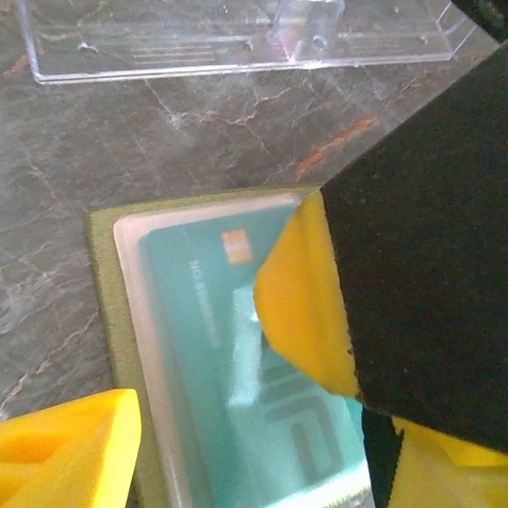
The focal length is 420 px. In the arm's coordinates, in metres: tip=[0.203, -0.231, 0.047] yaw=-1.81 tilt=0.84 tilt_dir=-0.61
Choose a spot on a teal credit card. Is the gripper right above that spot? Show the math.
Teal credit card: pixel (267, 439)
Spot straight below the gripper: (212, 404)
Gap right in the picture ≈ 0.017 m
Gap up in the picture ≈ -0.009 m
Picture right, in the arm's axes = (cos(yaw), sin(yaw)) = (cos(-1.81), sin(-1.81)) = (-0.237, -0.972)
Picture up, in the arm's axes = (-sin(yaw), cos(yaw)) = (0.972, -0.237)
Move = gap right · picture right + gap up · picture up = 0.017 · (-0.237, -0.972) + (-0.009) · (0.972, -0.237) = (-0.013, -0.014) m
Goal = tip + move = (0.203, -0.231) + (-0.013, -0.014) = (0.190, -0.245) m
Distance to move = √((-0.013)² + (-0.014)²) = 0.019 m
Lined up (within 0.02 m)? 0.019 < 0.02, so yes
